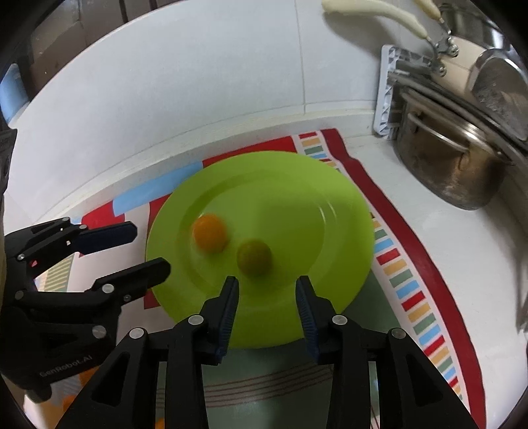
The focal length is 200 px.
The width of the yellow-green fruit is 2.9 centimetres.
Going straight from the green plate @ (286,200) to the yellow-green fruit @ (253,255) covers 7.7 centimetres.
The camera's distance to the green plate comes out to 21.2 centimetres.
